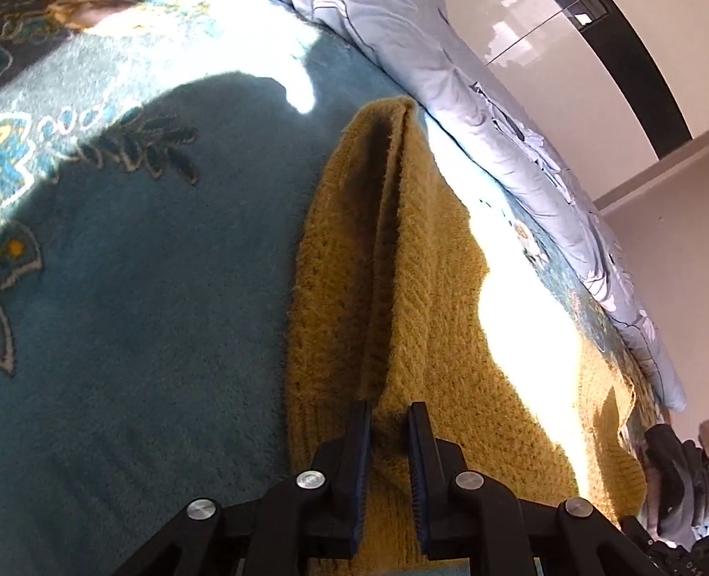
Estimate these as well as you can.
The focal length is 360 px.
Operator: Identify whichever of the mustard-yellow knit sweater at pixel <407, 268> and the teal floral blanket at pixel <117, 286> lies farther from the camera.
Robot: Farther: the mustard-yellow knit sweater
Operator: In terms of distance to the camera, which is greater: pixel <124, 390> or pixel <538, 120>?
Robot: Pixel <538, 120> is farther.
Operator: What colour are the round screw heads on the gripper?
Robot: Silver
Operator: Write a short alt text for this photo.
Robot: A black gripper reaches toward a folded mustard knit garment on a teal floral blanket.
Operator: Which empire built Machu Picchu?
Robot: The Inca Empire
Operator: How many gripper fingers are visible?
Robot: Two gripper fingers are visible.
